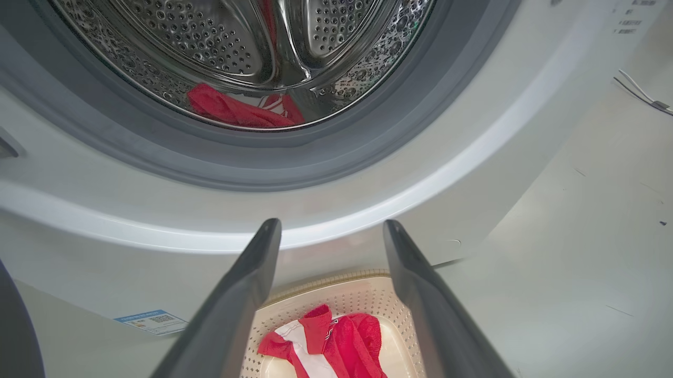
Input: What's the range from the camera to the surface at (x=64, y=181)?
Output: I'd estimate 7.2 inches.
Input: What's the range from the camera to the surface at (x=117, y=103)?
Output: I'd estimate 7.1 inches.
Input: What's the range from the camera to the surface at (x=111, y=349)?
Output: I'd estimate 14.9 inches.
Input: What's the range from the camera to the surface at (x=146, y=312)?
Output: I'd estimate 13.6 inches.
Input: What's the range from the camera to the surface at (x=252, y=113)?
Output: I'd estimate 10.3 inches.
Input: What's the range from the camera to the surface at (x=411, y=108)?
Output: I'd estimate 8.4 inches.
